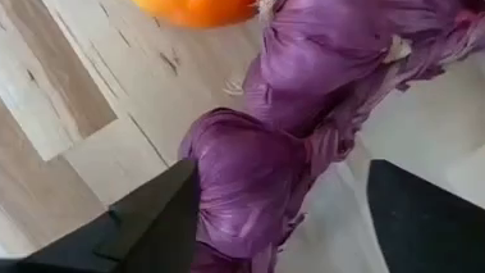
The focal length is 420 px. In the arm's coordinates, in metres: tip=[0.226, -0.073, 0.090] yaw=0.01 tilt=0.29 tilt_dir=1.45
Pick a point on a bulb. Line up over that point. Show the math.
Bulb: at (241, 181)
Spot straight below the gripper: (281, 158)
Offset right in the picture ≈ -0.013 m
Offset up in the picture ≈ -0.006 m
Picture right, in the arm's axes = (cos(yaw), sin(yaw)) = (cos(0.01), sin(0.01)) = (1.000, 0.010)
Picture up, in the arm's axes = (-sin(yaw), cos(yaw)) = (-0.010, 1.000)
Move = offset right × picture right + offset up × picture up = -0.013 × (1.000, 0.010) + (-0.006) × (-0.010, 1.000) = (-0.013, -0.006) m
Target = tip + move = (0.226, -0.073) + (-0.013, -0.006) = (0.213, -0.079) m
Distance to move = √((-0.013)² + (-0.006)²) = 0.014 m
Lined up before moving (within 0.02 m)? 0.014 < 0.02, so yes
